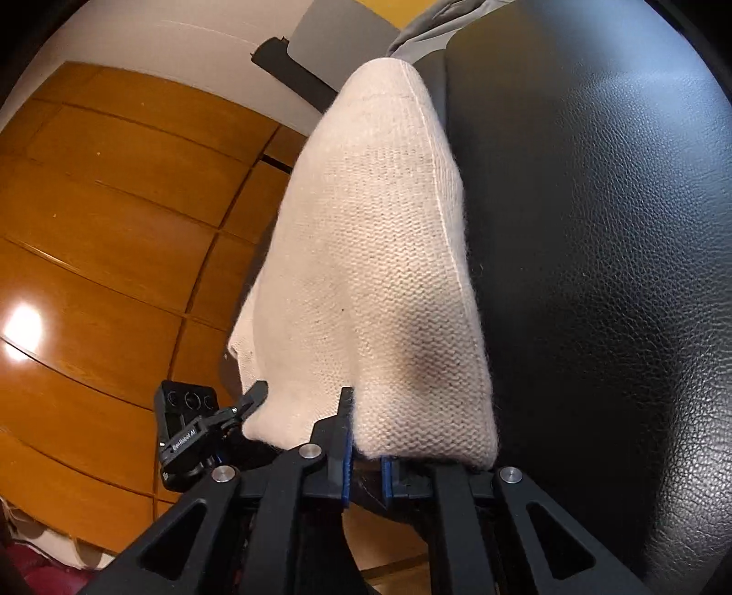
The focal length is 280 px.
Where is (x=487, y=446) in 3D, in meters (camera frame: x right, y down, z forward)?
(0.037, 0.038, 0.075)

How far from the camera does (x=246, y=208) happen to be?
1106 mm

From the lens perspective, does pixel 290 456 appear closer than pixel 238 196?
Yes

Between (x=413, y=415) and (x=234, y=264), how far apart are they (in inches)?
45.60

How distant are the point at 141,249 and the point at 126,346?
0.377m

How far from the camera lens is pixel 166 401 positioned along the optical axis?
238mm

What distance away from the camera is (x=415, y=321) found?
9.3 cm

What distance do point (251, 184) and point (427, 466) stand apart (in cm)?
134.3

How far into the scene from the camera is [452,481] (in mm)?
66

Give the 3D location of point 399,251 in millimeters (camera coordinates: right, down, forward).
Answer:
(13, -26, 103)

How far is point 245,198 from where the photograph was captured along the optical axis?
1101mm

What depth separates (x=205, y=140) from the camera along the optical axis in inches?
39.14

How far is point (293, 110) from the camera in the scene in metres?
1.171

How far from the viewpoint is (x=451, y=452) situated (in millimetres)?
75

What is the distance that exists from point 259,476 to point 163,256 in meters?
1.157

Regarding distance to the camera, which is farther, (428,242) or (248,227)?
(248,227)

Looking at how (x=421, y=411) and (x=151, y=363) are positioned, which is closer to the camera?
(x=421, y=411)

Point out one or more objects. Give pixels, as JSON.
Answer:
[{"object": "cream knitted garment", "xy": [380, 284]}]
